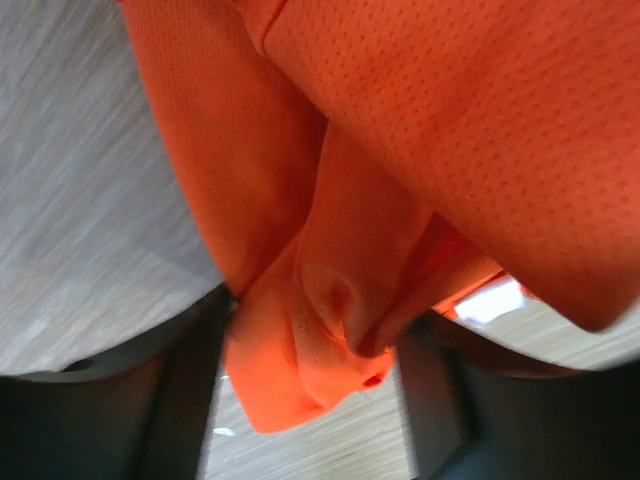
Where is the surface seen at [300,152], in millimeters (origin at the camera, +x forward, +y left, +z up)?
(105, 5, 24)

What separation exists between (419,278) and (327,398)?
0.069 metres

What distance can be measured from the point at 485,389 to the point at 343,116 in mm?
56

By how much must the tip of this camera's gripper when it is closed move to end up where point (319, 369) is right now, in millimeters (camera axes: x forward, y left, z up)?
(-17, -3, -25)

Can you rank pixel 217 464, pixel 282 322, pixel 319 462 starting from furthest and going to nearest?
pixel 319 462
pixel 217 464
pixel 282 322

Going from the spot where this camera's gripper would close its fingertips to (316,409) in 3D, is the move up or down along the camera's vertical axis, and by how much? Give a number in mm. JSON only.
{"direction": "down", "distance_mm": 52}

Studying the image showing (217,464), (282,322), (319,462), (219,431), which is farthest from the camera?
(319,462)

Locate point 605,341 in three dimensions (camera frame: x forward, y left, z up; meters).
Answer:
(0.216, -0.158, -0.055)

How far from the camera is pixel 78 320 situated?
0.155 metres

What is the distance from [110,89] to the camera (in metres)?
0.095

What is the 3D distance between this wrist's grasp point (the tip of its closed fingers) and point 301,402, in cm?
4.9

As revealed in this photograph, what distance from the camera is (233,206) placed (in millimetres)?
113

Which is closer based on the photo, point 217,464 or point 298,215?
point 298,215

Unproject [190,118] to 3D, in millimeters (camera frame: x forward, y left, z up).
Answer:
(95, 32, 30)

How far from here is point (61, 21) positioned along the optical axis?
0.275 ft

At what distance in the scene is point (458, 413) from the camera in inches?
3.16

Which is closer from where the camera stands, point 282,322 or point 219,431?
point 282,322

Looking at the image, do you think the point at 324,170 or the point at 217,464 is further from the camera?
the point at 217,464

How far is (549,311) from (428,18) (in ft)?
0.555

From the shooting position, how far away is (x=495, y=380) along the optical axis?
6.4 cm

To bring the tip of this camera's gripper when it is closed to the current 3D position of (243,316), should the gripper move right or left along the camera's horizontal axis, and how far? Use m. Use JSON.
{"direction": "left", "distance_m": 0.024}

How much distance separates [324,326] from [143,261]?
0.221 feet

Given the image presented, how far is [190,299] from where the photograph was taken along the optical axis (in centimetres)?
15.3

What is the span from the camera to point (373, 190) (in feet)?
0.302

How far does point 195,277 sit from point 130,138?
5.8cm

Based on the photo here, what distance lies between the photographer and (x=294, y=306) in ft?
0.403

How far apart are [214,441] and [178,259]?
0.175m
